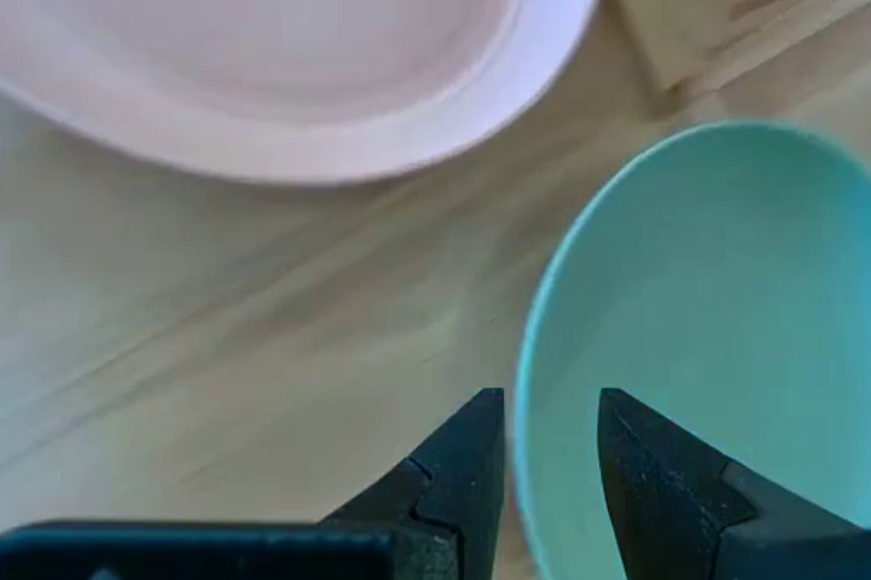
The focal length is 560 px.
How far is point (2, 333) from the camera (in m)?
0.133
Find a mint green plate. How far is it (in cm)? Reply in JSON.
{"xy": [743, 300], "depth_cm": 21.7}
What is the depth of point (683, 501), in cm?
6.8
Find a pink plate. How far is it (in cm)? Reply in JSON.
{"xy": [293, 92], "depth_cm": 16.1}
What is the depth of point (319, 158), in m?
0.147
